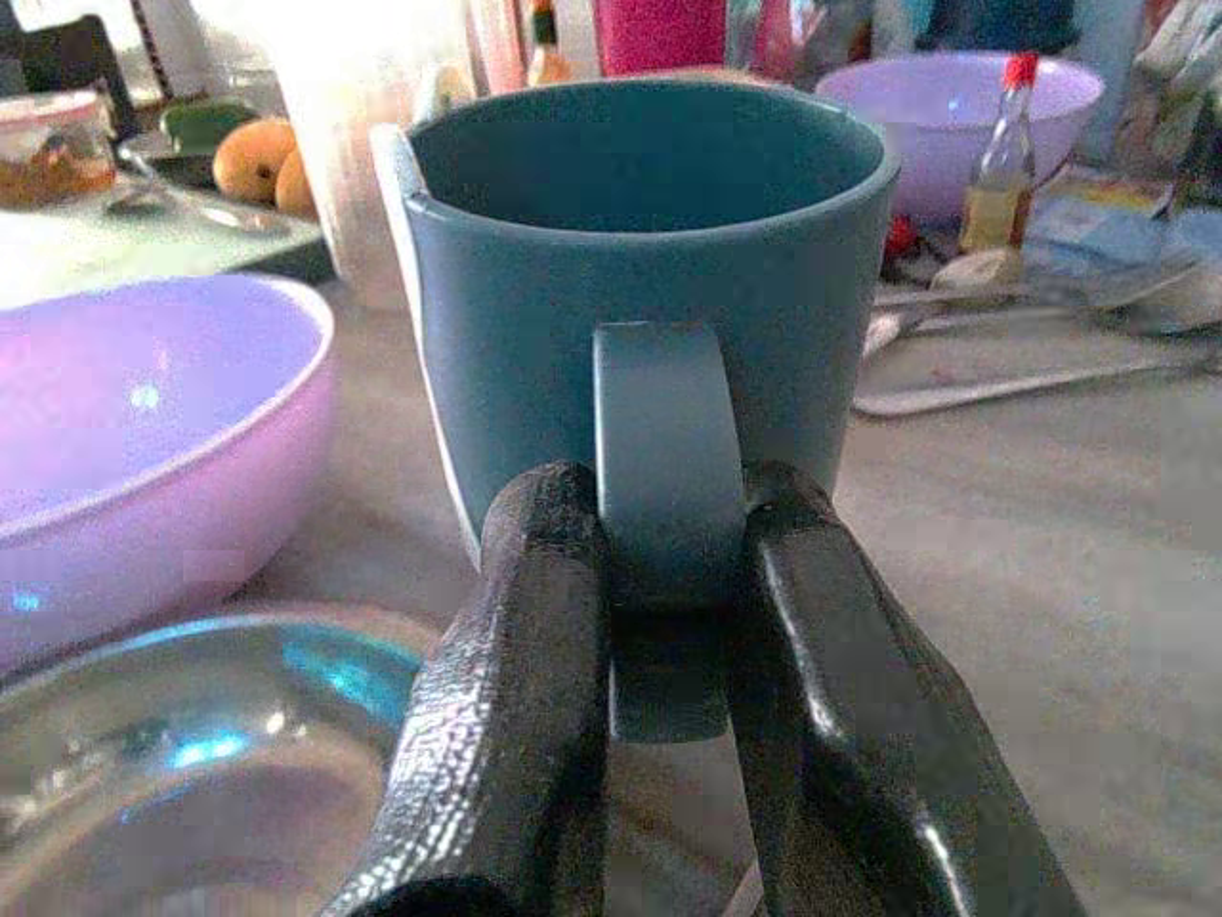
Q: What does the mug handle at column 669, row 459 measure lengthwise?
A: The estimate for the length of the mug handle at column 669, row 459 is 47 millimetres.
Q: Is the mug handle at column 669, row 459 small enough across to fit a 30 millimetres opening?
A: yes
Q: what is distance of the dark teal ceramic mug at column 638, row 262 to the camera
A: Measured from the camera, the dark teal ceramic mug at column 638, row 262 is 88 millimetres away.
